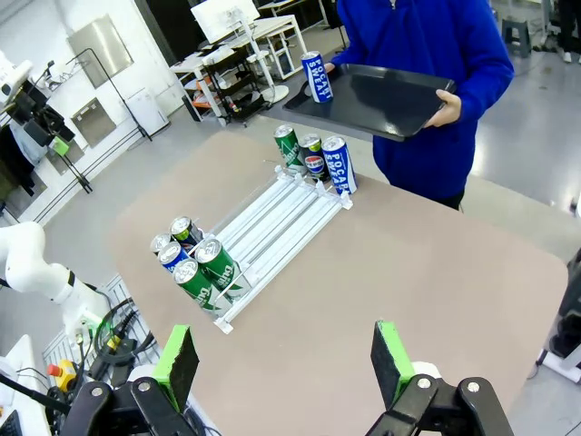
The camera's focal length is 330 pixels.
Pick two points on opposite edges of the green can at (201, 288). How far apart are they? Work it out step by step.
Actual size ≈ 4.1 cm
Edge pixels: (192, 297), (209, 281)
Size in pixels = sqrt((209 - 192)^2 + (297 - 281)^2) = 23 px
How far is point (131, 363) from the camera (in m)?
0.78
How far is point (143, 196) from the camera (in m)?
1.07
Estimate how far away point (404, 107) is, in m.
0.66
